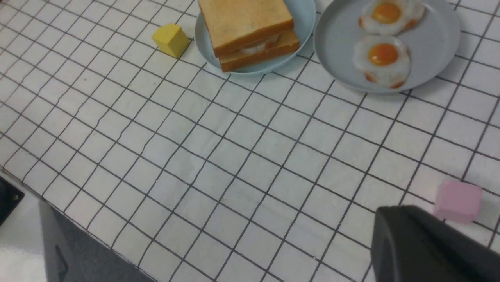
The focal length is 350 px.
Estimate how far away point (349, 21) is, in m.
0.52
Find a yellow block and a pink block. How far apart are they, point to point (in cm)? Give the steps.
Yellow block: pixel (170, 39), depth ≈ 54.0 cm
Pink block: pixel (457, 206), depth ≈ 36.1 cm
Difference in the image plane ≈ 40.2 cm
Depth difference = 54.0 - 36.1 = 17.9 cm
Total distance = √(difference in the image plane² + depth difference²) = √(40.2² + 17.9²) = 44.0 cm
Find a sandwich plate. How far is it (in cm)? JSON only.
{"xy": [266, 67], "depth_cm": 51.8}
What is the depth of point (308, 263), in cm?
40.4
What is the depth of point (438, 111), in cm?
44.1
